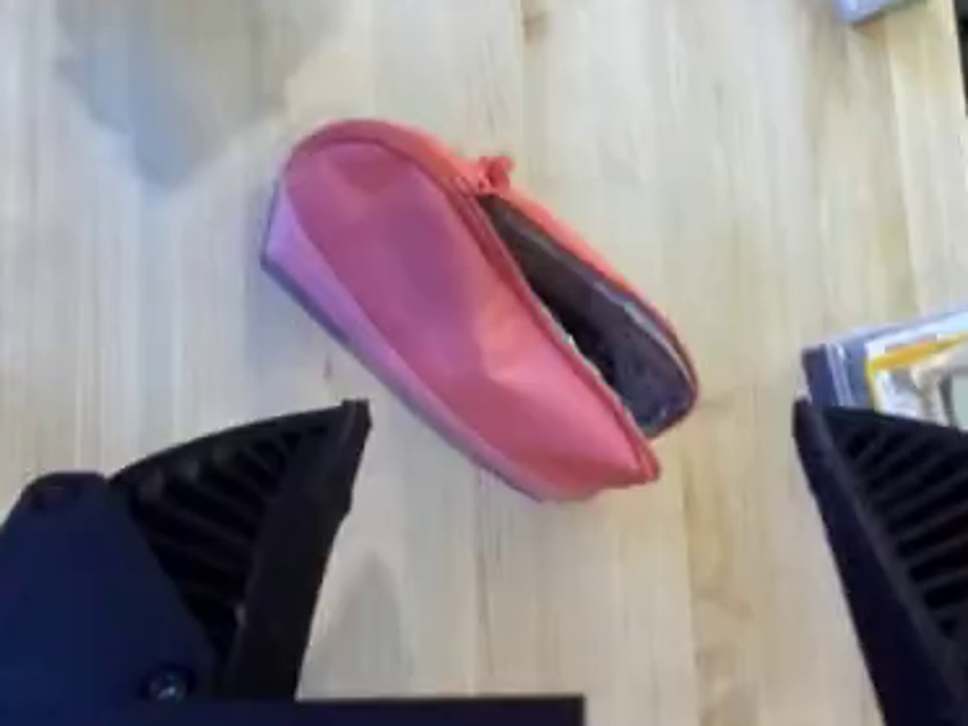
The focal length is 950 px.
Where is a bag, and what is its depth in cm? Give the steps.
Location: (461, 290)
Edge pixels: (310, 137), (653, 480)
Span in pixels = sqrt((653 - 310)**2 + (480 - 137)**2) = 485 px
Actual span ~ 22.8 cm
Depth = focal length * actual span / span in pixels = 950 * 22.8 / 485 = 44.7 cm
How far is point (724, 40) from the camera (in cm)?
64.6
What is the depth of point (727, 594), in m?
0.574
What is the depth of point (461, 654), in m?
0.483
